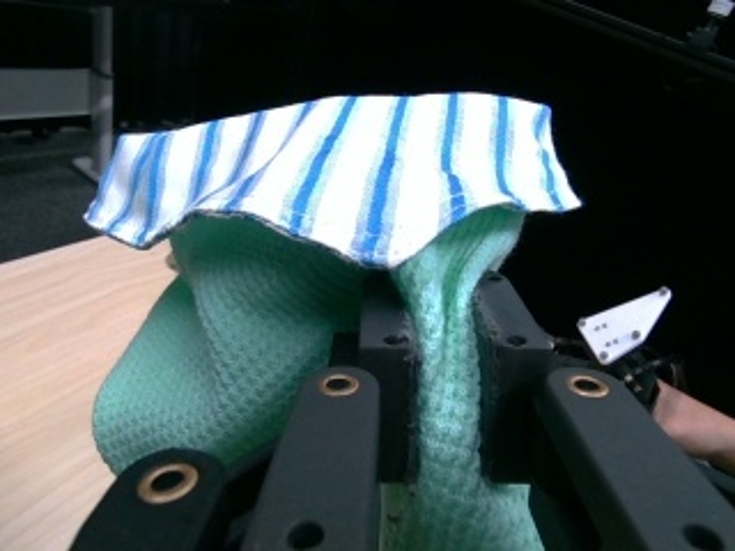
Find the distance between the green cloth at (235, 345) and the camera. Reply in plain English. Depth: 104 millimetres.
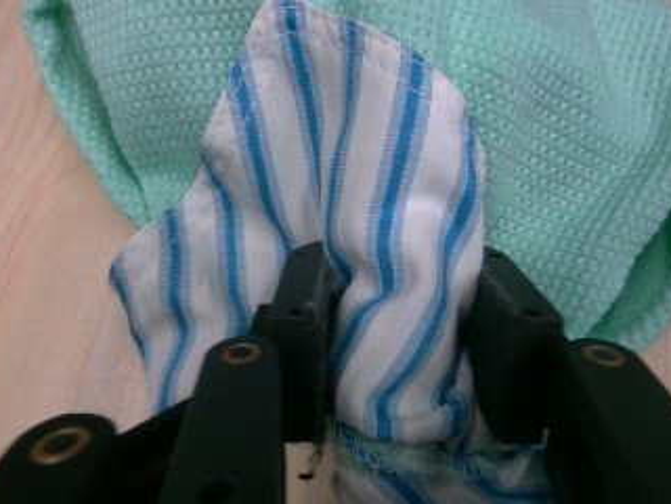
Find the distance between the spot at (97, 139) and the camera. Reply in plain English. Depth: 114 millimetres.
